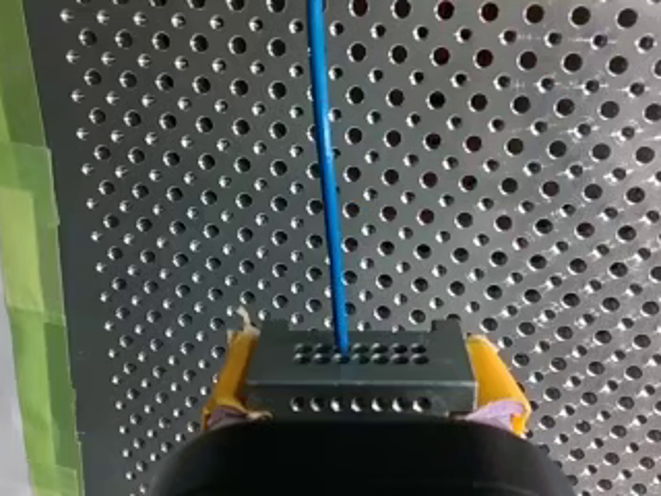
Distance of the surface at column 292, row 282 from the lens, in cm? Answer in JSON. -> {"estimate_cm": 35.9}
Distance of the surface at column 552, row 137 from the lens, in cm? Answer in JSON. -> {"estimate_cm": 30.1}
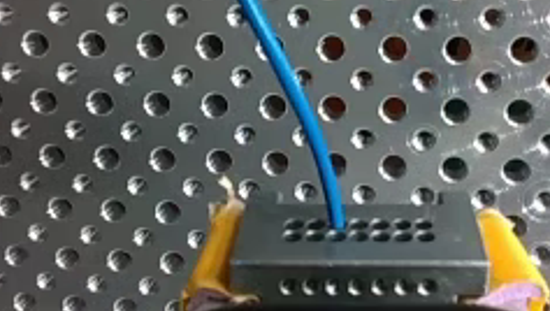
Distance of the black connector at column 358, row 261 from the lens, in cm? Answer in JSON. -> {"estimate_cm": 10.8}
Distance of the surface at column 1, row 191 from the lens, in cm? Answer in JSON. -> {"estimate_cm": 26.8}
